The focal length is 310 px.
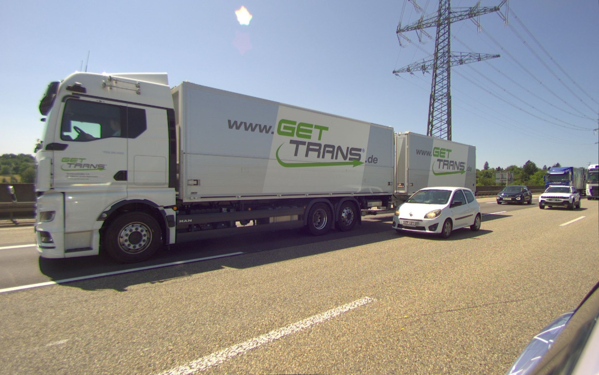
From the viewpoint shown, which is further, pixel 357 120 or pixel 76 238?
pixel 357 120

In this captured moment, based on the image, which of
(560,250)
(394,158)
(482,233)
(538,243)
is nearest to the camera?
(560,250)

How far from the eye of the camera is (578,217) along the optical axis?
48.2 ft

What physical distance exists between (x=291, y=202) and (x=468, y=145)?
38.3 feet

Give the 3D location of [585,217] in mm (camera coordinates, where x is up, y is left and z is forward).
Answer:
(-1534, -13579, 14493)

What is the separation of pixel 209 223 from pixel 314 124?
13.4ft

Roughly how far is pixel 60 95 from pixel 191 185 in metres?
2.78

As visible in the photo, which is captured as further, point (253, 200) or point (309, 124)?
point (309, 124)

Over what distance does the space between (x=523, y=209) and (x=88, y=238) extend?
22.5 m

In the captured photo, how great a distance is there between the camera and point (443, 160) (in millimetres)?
14416

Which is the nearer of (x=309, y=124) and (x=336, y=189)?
(x=309, y=124)

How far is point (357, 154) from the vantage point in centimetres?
1042

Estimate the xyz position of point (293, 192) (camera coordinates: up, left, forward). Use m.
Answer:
(-0.24, 0.05, 8.52)

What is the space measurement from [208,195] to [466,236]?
24.4 feet

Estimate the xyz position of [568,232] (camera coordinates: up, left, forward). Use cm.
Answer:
(-149, -863, 978)

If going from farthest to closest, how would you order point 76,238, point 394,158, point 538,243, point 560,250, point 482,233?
point 394,158 > point 482,233 > point 538,243 > point 560,250 > point 76,238

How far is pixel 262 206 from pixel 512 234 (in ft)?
25.5

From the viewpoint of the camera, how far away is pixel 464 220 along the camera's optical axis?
9.59m

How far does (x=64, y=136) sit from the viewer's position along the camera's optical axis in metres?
5.35

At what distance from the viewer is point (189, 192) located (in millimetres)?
6684

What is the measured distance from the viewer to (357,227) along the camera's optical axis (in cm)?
1094

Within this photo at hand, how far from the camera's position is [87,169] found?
5.53 meters

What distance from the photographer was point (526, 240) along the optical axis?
27.6 ft
